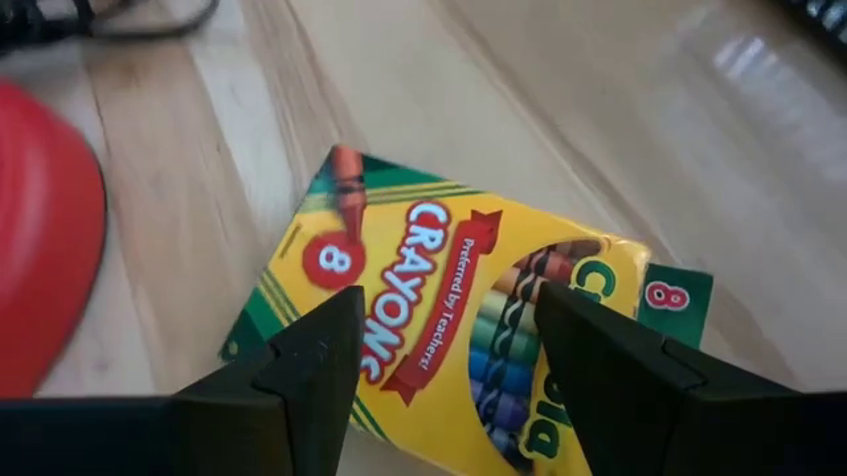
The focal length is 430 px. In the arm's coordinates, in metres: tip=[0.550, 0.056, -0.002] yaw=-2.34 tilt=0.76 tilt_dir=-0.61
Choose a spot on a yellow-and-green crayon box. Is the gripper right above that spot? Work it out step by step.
Yellow-and-green crayon box: at (437, 317)
Going straight down, the gripper lands at: (463, 307)
Gap right in the image ≈ -0.006 m
Gap up in the image ≈ -0.004 m
Image right, in the arm's axes = (cos(yaw), sin(yaw)) = (cos(-2.34), sin(-2.34)) = (-0.696, -0.718)
Image up, in the arm's axes = (-sin(yaw), cos(yaw)) = (0.718, -0.696)
Move = gap right × image right + gap up × image up = -0.006 × (-0.696, -0.718) + (-0.004) × (0.718, -0.696) = (0.001, 0.007) m
Goal = tip + move = (0.550, 0.056) + (0.001, 0.007) = (0.551, 0.063) m
Length of the move = √(0.001² + 0.007²) = 0.007 m
Lined up (within 0.02 m)? 0.007 < 0.02, so yes
